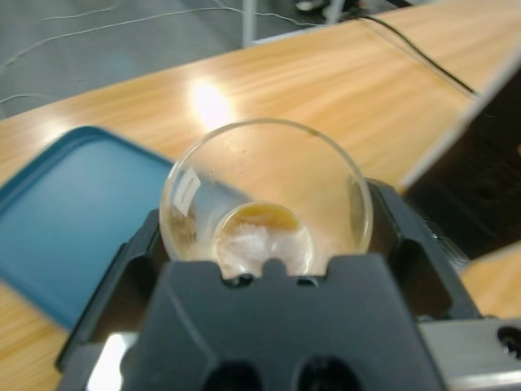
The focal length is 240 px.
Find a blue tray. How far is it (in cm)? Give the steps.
Location: (74, 212)
Edge pixels: (15, 288), (120, 138)
Span in pixels = sqrt((120 - 15)^2 + (288 - 138)^2) = 183 px
Actual span: about 16.9 cm
Distance from the camera = focal length * actual span / span in pixels = 240 * 16.9 / 183 = 22.2 cm
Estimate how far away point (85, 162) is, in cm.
25.6
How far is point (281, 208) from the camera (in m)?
0.12
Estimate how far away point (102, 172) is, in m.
0.25
